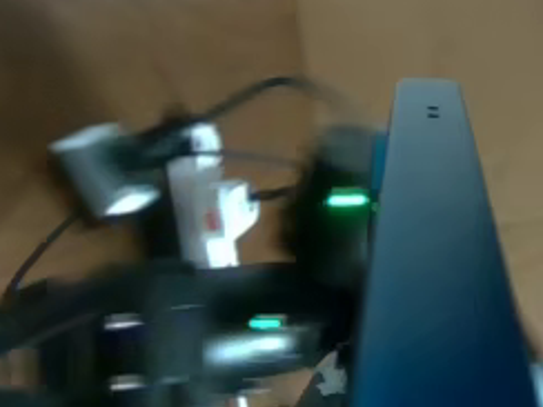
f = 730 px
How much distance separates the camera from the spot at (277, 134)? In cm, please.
92 centimetres

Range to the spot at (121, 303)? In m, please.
0.27 metres

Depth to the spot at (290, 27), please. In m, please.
1.01 metres

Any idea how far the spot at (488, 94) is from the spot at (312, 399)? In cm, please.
93 centimetres

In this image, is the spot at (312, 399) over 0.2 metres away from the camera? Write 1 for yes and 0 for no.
0

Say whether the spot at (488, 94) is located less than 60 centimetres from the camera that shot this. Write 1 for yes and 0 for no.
0

